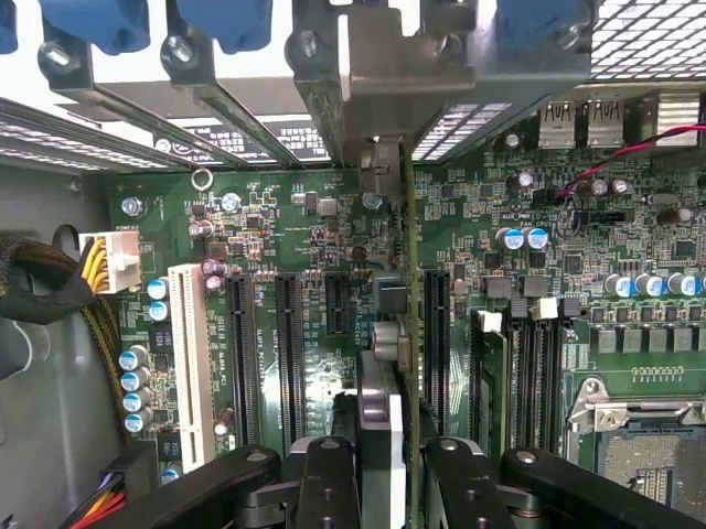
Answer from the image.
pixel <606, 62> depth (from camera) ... 118 millimetres
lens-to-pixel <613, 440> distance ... 185 millimetres
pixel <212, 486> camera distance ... 85 millimetres
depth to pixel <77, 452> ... 166 millimetres
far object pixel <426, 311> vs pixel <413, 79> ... pixel <426, 311>
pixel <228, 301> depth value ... 179 millimetres
